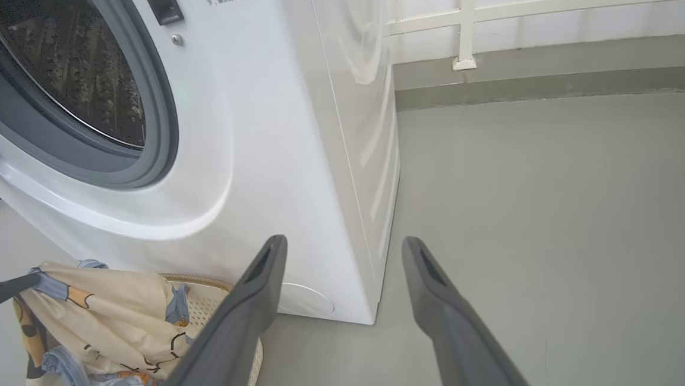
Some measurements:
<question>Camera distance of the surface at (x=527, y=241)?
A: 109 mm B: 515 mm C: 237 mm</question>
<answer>B</answer>
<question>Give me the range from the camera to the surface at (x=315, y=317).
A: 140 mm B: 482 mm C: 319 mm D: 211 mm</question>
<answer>B</answer>
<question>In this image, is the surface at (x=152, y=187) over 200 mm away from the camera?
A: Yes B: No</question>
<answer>A</answer>
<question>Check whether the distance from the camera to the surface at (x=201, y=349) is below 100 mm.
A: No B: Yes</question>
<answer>B</answer>
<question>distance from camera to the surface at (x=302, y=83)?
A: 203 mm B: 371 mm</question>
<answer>A</answer>
